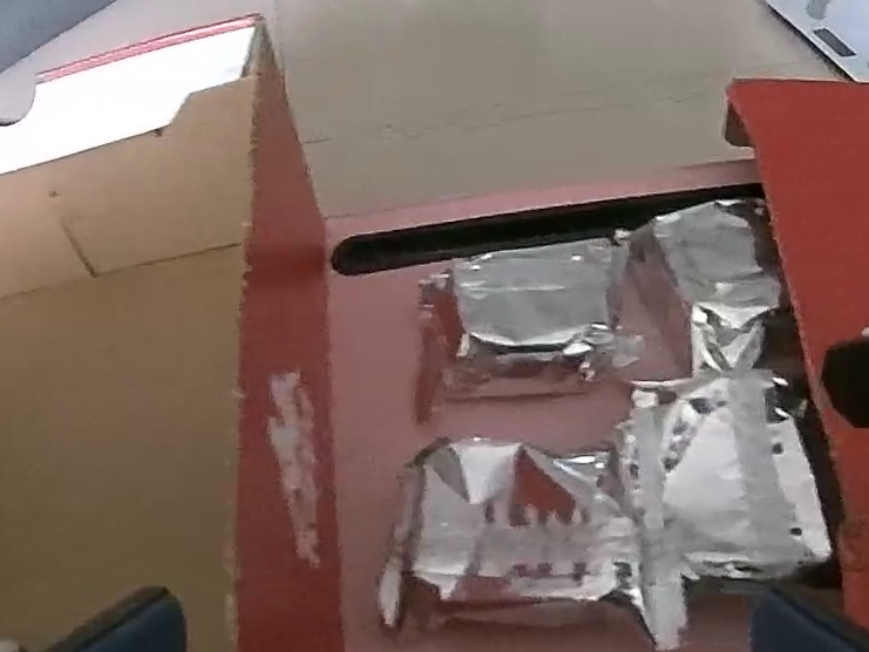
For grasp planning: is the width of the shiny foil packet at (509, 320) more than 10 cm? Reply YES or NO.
NO.
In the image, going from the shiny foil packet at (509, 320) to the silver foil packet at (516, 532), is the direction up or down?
Down.
